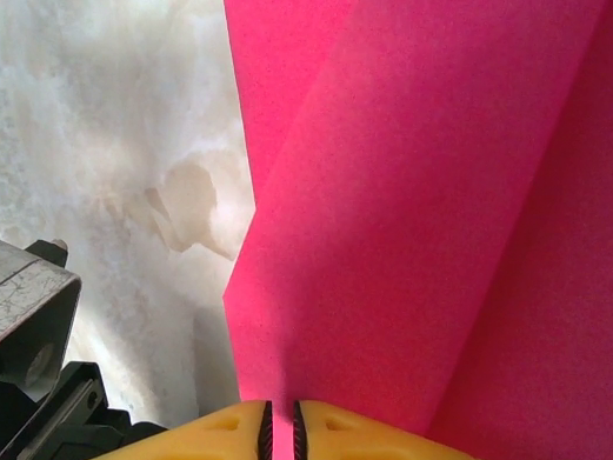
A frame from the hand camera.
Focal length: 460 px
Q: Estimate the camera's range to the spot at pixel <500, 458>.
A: ~0.075 meters
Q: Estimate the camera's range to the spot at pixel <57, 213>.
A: ~0.218 meters
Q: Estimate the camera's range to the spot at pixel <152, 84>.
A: ~0.129 meters
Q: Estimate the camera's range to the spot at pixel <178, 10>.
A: ~0.112 meters
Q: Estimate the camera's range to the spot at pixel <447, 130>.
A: ~0.069 meters
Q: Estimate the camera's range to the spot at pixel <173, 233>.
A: ~0.142 meters
